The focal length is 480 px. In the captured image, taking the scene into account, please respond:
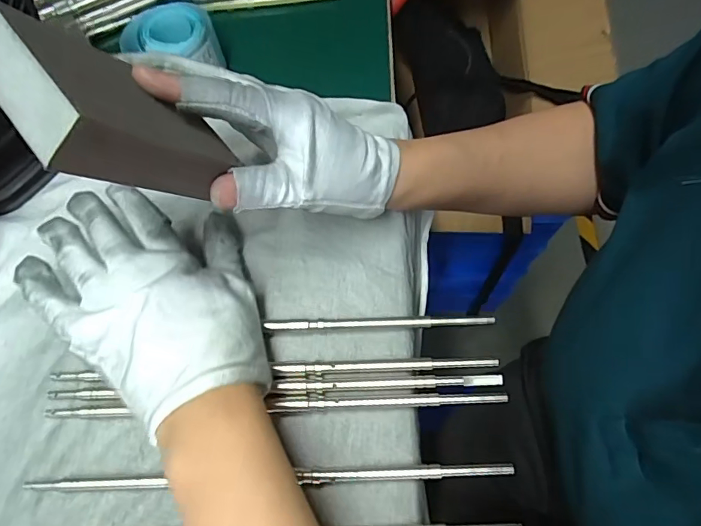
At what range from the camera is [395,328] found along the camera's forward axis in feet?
0.959

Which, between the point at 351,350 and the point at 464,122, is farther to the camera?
the point at 464,122

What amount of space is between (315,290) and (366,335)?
44mm

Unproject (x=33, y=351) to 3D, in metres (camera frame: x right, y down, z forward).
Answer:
(-0.198, 0.056, 0.301)

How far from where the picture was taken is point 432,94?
24.81 inches

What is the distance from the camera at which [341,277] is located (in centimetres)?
30.8

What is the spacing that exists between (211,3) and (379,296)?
305 millimetres

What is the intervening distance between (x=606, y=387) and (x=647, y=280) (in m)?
0.055

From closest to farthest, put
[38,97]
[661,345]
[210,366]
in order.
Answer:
[38,97], [661,345], [210,366]

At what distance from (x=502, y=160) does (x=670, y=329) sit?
0.501 ft

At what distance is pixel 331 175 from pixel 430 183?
7.7cm

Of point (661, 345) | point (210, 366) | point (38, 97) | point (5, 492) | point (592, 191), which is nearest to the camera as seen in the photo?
point (38, 97)

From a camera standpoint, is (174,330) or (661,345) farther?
(174,330)

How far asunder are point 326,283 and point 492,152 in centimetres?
14.0

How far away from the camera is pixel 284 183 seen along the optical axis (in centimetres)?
24.6

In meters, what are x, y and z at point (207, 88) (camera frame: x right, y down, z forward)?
(-0.068, -0.083, 0.229)

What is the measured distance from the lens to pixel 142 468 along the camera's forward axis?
0.883ft

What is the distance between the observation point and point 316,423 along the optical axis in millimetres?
275

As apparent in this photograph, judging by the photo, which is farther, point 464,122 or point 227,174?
point 464,122

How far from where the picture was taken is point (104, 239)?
27.2cm

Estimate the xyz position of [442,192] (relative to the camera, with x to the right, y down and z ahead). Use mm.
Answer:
(59, -46, 311)

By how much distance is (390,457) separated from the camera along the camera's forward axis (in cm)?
26.6

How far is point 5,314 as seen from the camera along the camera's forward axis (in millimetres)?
309
